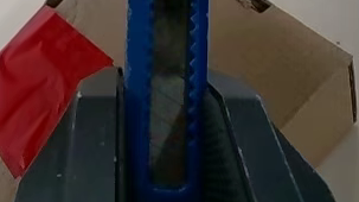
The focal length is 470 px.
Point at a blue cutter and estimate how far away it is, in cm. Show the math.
Position in the image: (166, 17)
Endpoints: (126, 22), (207, 25)
Size in pixels = √((207 − 126)² + (25 − 22)²) = 81 px
Physical size ≈ 1.5 cm
Depth = focal length × physical size ÷ size in pixels = 470 × 1.5 ÷ 81 = 8.7 cm
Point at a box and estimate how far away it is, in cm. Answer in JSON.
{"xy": [270, 51], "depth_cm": 13.9}
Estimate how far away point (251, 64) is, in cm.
14.0
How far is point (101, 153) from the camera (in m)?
0.07
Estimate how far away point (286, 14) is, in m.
0.14
